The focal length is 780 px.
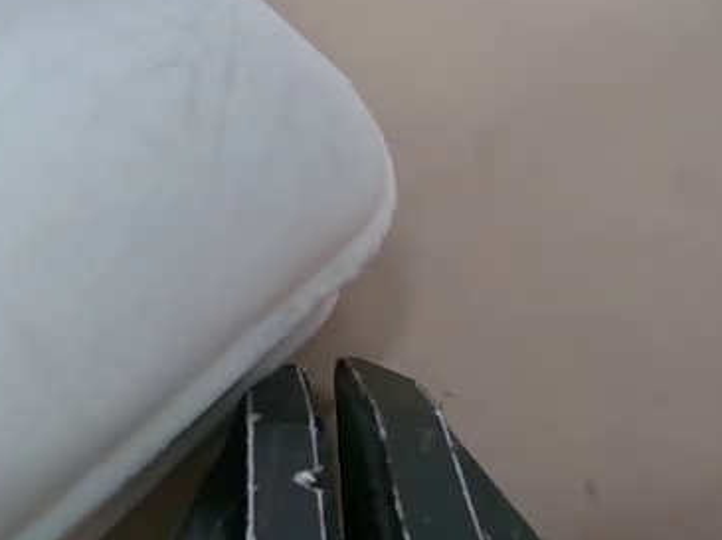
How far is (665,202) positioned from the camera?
132 mm

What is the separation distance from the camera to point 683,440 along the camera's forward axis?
112 mm

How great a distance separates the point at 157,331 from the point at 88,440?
0.012 metres

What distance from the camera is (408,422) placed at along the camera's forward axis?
0.077 metres

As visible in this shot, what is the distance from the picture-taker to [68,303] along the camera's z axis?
6.7 centimetres

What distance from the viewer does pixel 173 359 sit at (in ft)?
0.231

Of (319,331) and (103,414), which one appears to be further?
(319,331)

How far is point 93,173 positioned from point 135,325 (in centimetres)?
1.6

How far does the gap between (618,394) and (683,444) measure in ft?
0.035

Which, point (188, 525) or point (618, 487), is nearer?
point (188, 525)

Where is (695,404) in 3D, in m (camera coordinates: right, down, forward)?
(0.046, 0.019, 0.115)

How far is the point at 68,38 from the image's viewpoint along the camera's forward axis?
0.081m

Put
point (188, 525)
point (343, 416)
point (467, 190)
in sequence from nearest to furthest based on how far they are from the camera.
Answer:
1. point (188, 525)
2. point (343, 416)
3. point (467, 190)

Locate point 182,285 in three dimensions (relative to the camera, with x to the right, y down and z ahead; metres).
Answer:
(-0.017, 0.001, 0.072)

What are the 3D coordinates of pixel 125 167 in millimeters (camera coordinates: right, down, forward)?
(-23, -10, 75)

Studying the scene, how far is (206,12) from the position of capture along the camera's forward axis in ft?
0.292

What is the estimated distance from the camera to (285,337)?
0.084m

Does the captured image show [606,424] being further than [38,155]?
Yes

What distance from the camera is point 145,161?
7.6 cm

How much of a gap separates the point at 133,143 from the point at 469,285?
5.4 centimetres

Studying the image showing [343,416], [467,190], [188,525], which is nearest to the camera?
[188,525]
